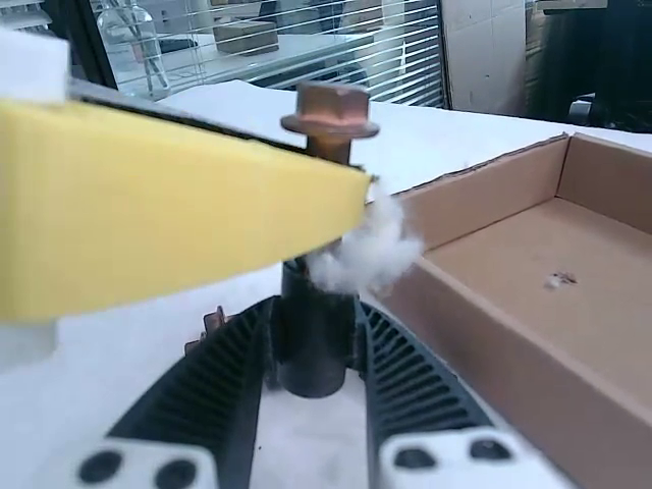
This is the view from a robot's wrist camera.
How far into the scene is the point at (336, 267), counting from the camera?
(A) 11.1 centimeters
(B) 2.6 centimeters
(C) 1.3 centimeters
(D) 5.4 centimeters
(A)

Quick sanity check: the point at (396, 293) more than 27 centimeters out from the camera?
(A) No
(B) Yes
(A)

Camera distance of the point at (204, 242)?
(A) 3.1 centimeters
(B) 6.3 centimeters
(B)

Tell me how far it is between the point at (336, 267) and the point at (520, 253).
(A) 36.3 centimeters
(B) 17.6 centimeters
(B)

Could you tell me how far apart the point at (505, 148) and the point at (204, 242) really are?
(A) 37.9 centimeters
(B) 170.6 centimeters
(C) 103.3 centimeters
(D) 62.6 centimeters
(A)

